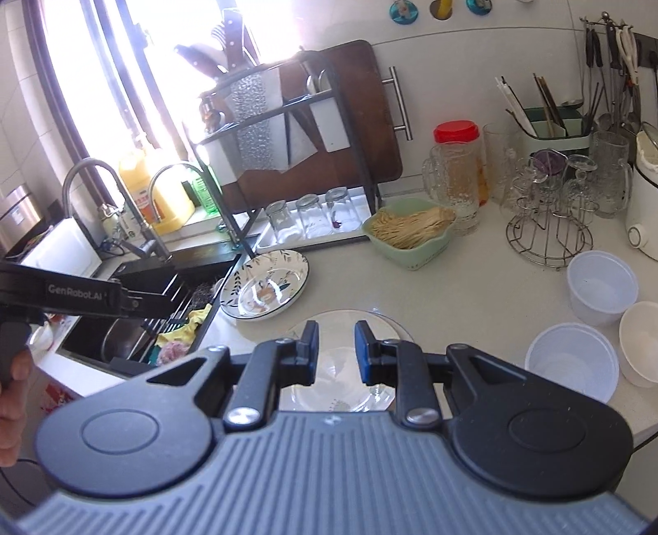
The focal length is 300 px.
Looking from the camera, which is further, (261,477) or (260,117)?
(260,117)

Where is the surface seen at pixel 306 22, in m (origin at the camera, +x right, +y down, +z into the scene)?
(-0.047, -0.493, 0.469)

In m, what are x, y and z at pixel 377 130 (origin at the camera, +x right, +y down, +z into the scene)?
(0.094, -0.264, 0.547)

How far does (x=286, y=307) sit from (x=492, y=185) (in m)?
0.47

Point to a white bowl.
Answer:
[640,341]

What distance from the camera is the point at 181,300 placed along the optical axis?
802 millimetres

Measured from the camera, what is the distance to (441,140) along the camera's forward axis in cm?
51.7

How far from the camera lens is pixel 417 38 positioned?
45.2 cm

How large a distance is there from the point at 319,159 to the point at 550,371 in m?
0.55

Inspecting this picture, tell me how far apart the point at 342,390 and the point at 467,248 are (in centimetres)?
31.8

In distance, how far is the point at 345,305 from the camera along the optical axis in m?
0.49

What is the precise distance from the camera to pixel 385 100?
518mm

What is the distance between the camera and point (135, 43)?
0.61 meters

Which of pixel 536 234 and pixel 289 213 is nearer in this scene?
pixel 536 234

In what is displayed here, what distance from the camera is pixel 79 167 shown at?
1.913 feet

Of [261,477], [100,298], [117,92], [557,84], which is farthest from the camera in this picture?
[117,92]

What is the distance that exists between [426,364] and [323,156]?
57.0 cm

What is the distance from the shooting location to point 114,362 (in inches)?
21.45
